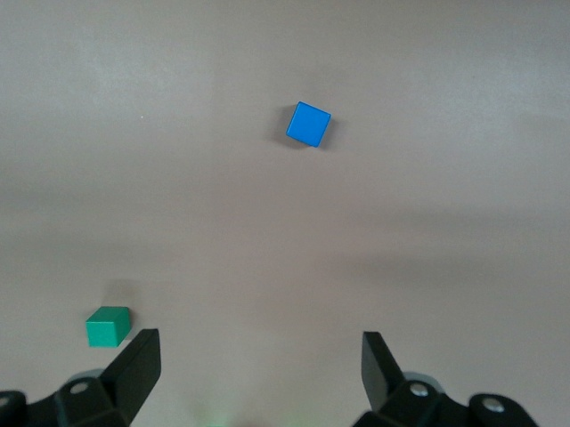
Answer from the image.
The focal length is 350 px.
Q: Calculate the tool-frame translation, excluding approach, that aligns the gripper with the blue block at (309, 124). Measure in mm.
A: Shift 45 millimeters to the right and 149 millimeters up.
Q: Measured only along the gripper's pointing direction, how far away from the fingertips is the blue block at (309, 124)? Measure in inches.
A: About 13.4 inches.
